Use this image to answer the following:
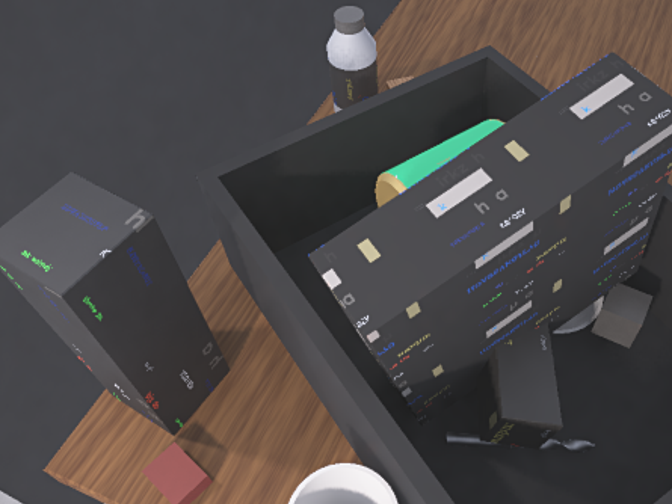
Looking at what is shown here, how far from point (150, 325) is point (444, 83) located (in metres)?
0.337

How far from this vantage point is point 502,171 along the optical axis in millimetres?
343

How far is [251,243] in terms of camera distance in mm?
468

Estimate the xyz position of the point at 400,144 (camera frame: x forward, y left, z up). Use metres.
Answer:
(0.603, -0.063, 0.103)

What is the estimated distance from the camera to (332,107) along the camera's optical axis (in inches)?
29.31

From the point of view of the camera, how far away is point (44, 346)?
3.107 feet

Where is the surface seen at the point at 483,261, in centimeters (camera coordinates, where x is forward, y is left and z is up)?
(32.6, -7.9, -0.5)

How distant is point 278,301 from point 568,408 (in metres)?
0.247

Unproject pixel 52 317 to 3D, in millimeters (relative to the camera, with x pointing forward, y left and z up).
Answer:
(421, 180, -43)

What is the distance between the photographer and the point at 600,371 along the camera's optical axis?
0.500m

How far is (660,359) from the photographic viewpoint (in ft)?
1.642

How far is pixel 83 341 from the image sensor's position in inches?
16.53

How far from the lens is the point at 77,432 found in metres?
0.519

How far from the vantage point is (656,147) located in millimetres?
338
